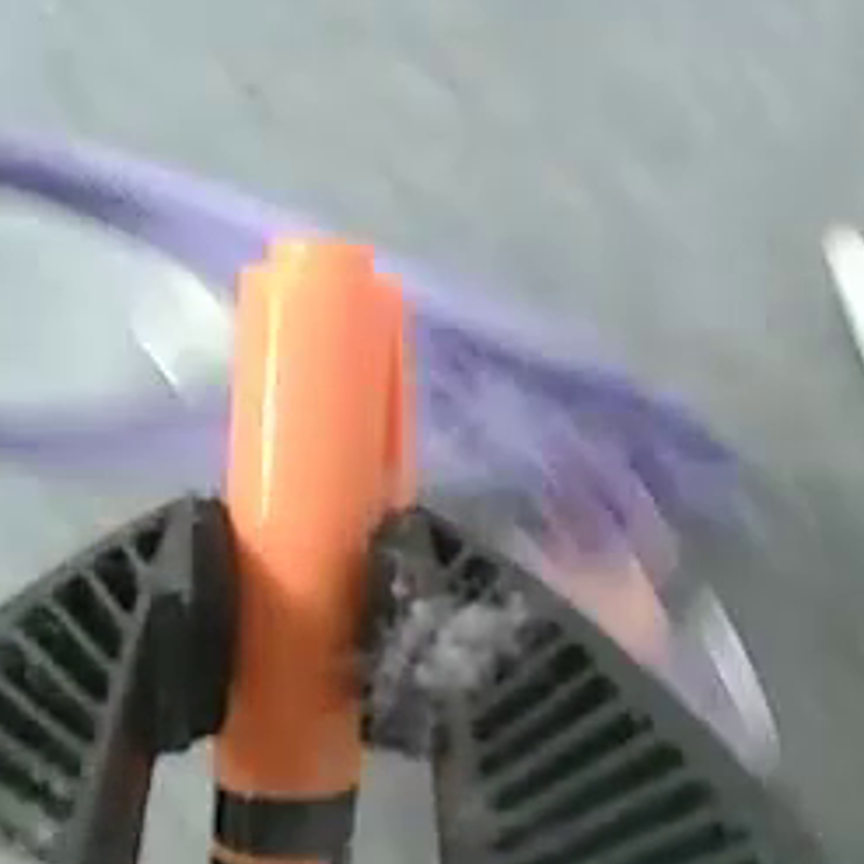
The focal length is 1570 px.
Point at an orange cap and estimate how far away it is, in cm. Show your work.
Location: (313, 411)
Edges: (309, 797), (325, 244)
Apparent size = √((325 − 309)² + (797 − 244)²) = 553 px
Real size ≈ 4.5 cm
Depth = focal length × real size ÷ apparent size = 1570 × 4.5 ÷ 553 = 12.8 cm
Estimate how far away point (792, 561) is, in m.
0.367
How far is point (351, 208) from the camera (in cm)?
46.7
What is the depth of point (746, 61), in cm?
46.7
